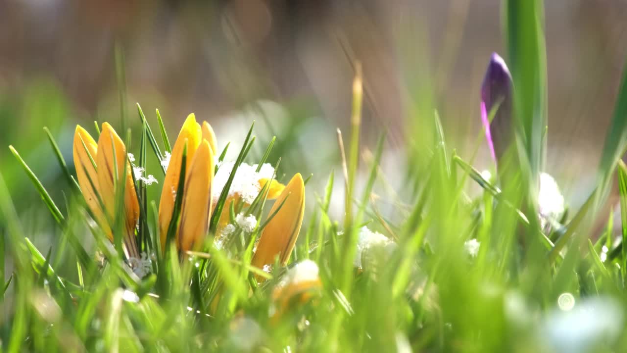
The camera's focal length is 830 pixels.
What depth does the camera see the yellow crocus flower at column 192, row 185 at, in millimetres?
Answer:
220mm
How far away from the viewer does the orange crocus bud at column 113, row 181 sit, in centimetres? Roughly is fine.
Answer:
22cm
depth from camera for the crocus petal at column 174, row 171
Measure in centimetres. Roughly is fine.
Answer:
23cm
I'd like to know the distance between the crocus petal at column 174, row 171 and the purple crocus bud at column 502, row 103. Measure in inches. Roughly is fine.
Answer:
4in
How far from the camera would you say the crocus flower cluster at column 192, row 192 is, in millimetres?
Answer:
220mm
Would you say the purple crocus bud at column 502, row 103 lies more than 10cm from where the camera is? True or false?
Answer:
true
